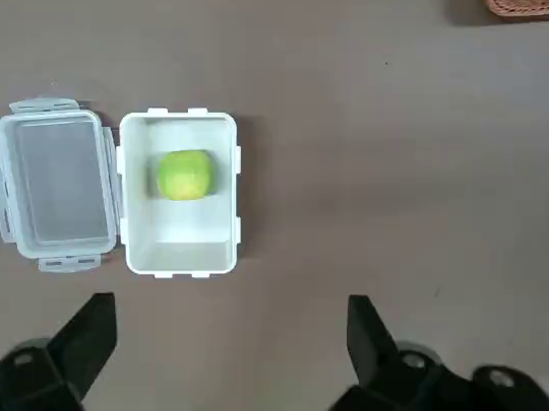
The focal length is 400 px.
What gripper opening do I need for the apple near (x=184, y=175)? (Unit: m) Roughly 0.077 metres
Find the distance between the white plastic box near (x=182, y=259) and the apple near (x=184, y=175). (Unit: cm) Roughly 13.6 centimetres
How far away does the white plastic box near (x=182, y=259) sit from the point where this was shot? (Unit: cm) Roughly 57.7 centimetres
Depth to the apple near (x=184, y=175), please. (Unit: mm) Roughly 521 millimetres
